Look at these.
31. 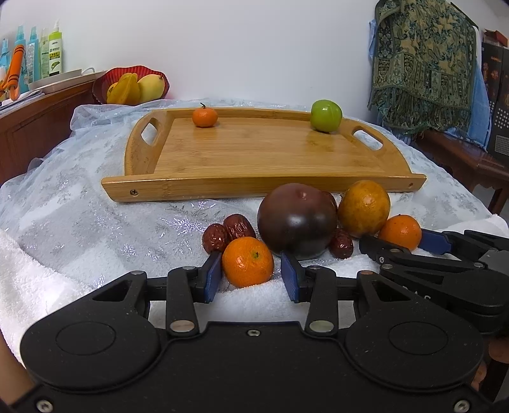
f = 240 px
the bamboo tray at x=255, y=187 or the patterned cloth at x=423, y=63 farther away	The patterned cloth
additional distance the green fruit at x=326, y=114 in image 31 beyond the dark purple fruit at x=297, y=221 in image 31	8.0 inches
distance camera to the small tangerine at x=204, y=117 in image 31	13.8 inches
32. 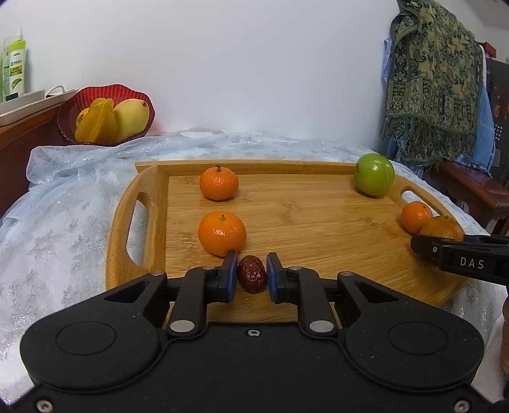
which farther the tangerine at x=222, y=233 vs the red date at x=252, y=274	The tangerine
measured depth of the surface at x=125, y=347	1.8 inches
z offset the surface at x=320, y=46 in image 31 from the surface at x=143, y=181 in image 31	18.4 inches
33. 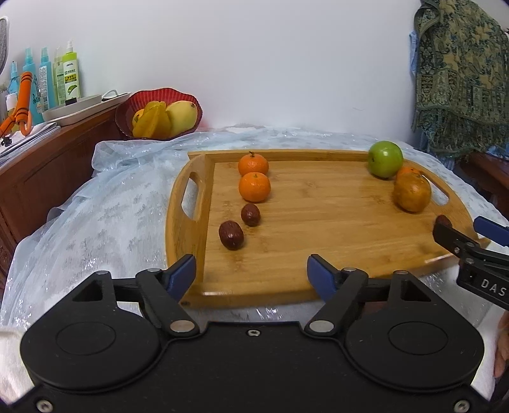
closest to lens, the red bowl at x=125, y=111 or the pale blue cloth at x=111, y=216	The pale blue cloth
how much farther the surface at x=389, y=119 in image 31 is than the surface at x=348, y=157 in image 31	13.0 inches
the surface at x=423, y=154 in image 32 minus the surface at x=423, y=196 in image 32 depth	14.2 inches
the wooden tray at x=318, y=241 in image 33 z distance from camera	8.8 inches
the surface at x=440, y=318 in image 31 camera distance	2.0 inches
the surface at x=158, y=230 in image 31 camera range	7.4 inches
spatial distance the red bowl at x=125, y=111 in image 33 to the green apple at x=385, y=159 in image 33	22.6 inches
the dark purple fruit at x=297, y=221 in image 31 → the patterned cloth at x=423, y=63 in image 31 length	35.9 inches
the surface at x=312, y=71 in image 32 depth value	23.3 inches
